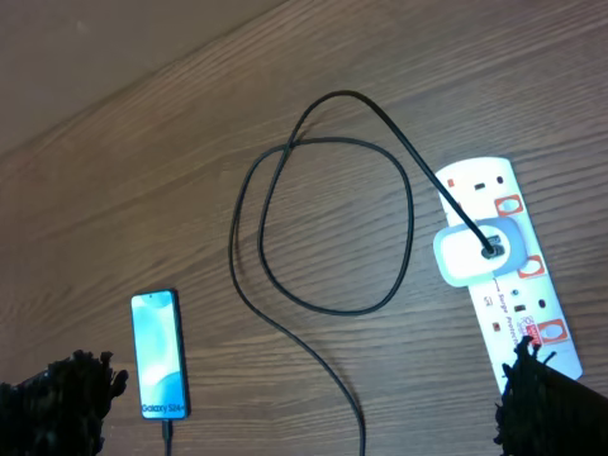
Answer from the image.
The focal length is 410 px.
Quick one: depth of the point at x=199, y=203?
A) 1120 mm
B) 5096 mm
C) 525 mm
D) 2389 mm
C
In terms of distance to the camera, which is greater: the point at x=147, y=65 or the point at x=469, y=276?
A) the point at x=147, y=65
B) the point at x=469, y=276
A
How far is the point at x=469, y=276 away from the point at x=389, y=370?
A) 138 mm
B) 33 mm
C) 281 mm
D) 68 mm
A
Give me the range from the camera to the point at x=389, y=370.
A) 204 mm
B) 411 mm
B
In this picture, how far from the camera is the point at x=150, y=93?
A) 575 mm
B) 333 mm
A
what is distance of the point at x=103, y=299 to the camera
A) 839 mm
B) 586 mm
B
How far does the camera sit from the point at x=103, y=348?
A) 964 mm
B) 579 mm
B
